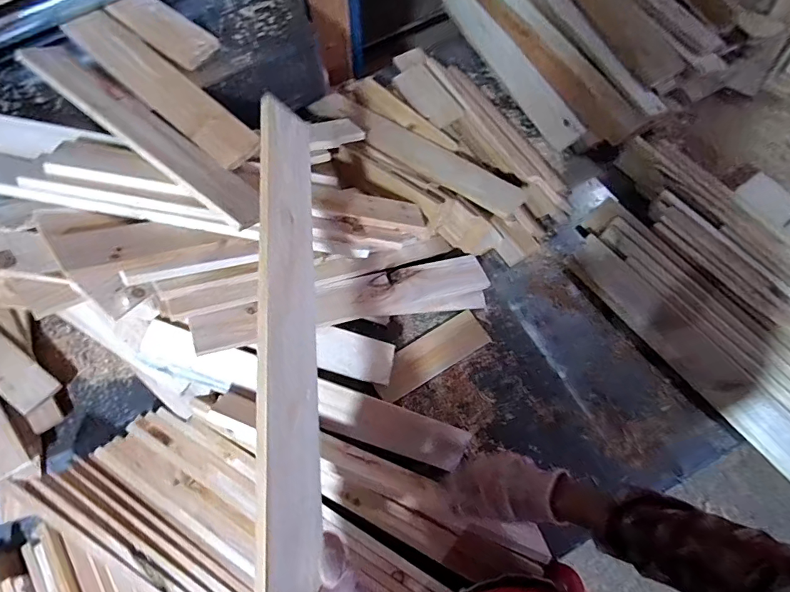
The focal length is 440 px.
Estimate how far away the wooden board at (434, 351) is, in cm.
77.0
